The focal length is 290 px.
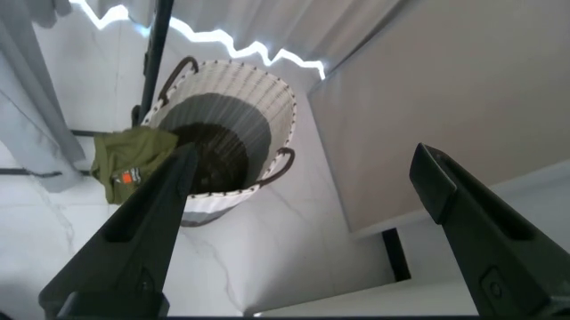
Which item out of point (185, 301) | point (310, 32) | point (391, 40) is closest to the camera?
point (185, 301)

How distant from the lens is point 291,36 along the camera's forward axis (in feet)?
4.941

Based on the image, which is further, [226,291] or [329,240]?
[329,240]

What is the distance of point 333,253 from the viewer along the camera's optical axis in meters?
1.292

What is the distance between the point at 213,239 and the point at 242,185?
8.95 inches

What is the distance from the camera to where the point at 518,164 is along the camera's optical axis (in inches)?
34.00

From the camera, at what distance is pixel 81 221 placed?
2.870 feet

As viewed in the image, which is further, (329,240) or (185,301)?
(329,240)

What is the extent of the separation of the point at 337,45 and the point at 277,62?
0.357 metres

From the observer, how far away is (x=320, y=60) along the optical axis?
5.659 feet

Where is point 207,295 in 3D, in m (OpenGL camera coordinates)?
(-0.251, -0.461, -0.970)

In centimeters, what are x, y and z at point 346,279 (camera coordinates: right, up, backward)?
(28.7, -53.5, -127.8)

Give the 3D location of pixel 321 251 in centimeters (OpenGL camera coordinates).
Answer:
(17.5, -40.4, -126.8)

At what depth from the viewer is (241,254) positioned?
42.61 inches

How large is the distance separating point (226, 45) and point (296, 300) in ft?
4.013

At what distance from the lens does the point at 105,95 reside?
1.062 m

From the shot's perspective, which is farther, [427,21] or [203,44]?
[203,44]

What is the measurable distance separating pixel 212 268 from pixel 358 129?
875mm

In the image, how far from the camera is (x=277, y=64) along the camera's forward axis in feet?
5.221

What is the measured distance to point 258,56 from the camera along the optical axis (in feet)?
5.093

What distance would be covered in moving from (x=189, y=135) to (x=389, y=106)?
83.3 cm

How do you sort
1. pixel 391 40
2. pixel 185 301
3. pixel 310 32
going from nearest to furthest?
1. pixel 185 301
2. pixel 391 40
3. pixel 310 32

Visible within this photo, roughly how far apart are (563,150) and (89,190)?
140.1cm
